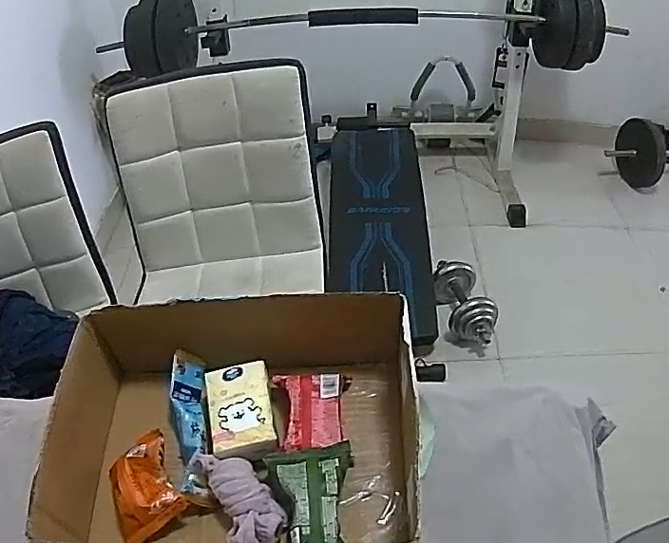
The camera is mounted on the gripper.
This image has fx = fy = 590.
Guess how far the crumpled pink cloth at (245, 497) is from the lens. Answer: ~0.52m
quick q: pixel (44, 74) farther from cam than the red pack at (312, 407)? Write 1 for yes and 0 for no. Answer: 1
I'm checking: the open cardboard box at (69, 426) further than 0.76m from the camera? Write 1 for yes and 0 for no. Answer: 0
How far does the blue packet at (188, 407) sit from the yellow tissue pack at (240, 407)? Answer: ~0.07m
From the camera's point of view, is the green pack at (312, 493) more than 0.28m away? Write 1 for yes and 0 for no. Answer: 1
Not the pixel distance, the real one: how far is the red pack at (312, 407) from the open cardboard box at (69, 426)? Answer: ~0.25m
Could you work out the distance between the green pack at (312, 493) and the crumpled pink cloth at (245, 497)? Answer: ~0.07m
